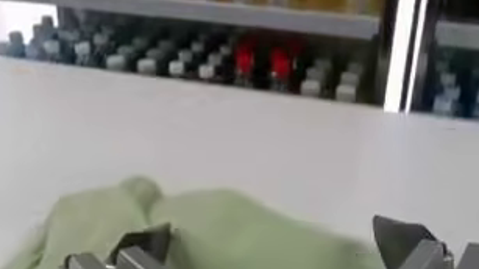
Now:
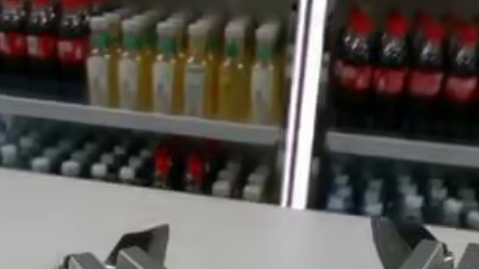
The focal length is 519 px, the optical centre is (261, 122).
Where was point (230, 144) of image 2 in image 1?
[320, 38]
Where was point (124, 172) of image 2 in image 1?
[203, 70]
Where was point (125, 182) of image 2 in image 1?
[204, 80]
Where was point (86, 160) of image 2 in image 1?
[163, 57]
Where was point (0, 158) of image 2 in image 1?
[75, 57]
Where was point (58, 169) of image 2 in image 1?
[134, 67]
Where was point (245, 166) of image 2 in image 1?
[336, 63]
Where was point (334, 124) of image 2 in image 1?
[445, 13]
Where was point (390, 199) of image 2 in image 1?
out of view
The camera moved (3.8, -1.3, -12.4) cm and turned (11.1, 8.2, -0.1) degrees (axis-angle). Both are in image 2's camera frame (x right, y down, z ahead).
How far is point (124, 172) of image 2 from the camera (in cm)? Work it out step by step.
In image 1: (203, 70)
Lens distortion: small
Without the rotation = (203, 70) rotated by (-11.1, -8.2, 0.1) degrees = (126, 171)
Disparity in x = 126 − 124 = 2 px, too small to triangulate
Depth by eye ≈ 117.1 cm
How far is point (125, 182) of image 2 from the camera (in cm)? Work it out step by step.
In image 1: (204, 80)
Lens distortion: small
Without the rotation = (204, 80) rotated by (-11.1, -8.2, 0.1) degrees = (127, 181)
Disparity in x = 127 − 125 = 2 px, too small to triangulate
Depth by eye ≈ 116.7 cm
